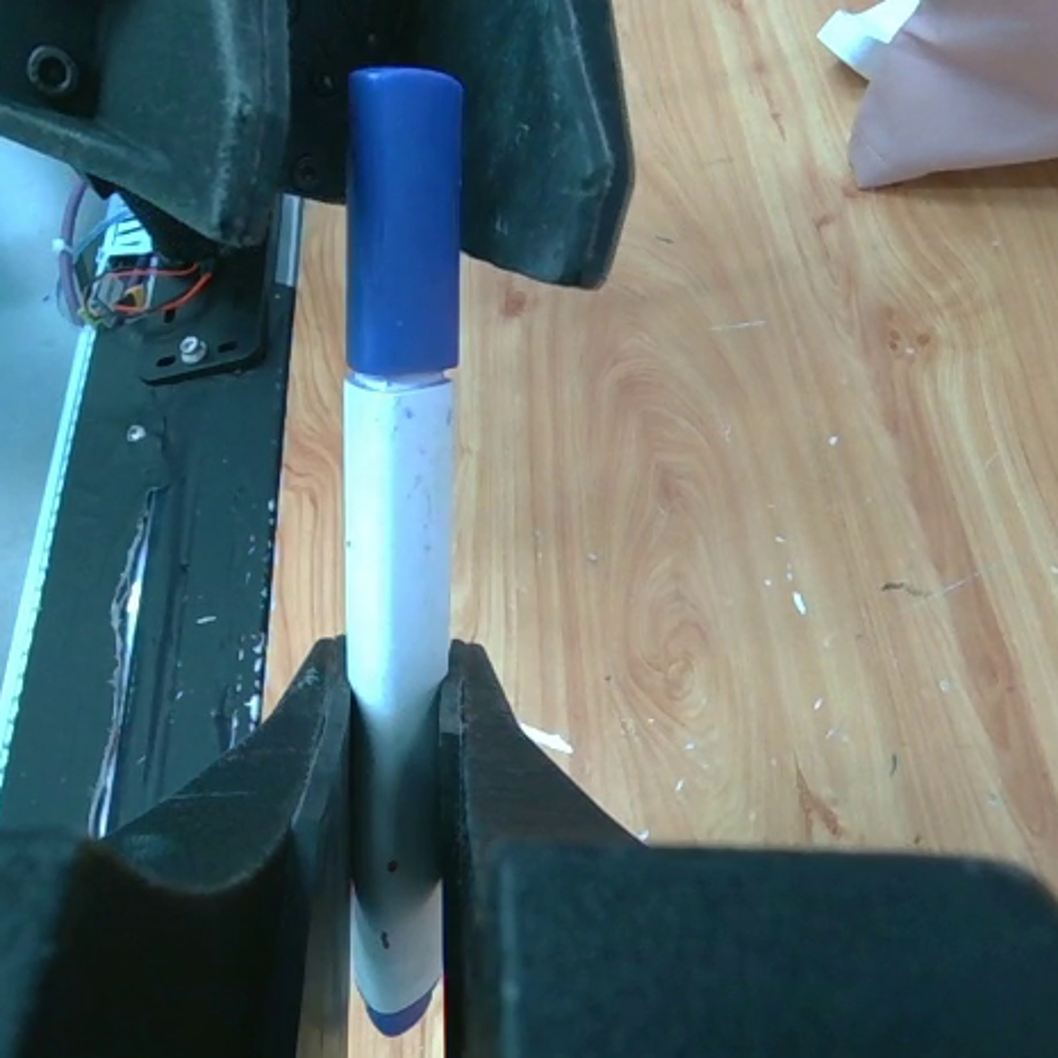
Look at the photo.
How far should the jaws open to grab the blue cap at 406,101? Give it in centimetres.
~1.1 cm.
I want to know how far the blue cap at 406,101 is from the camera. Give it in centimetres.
~9.5 cm.
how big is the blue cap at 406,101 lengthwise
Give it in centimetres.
~3.0 cm.
